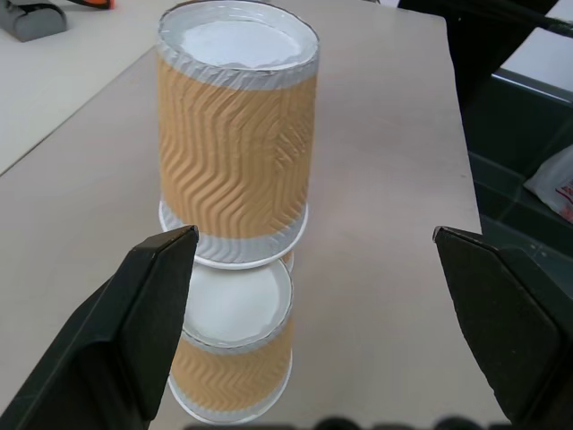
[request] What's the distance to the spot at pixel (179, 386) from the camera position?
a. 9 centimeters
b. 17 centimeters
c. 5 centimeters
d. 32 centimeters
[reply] b
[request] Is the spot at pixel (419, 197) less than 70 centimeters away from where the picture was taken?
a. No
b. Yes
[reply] b
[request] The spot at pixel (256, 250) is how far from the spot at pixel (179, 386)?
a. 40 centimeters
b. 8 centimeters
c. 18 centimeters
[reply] b
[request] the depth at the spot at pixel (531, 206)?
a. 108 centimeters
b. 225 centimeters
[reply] a
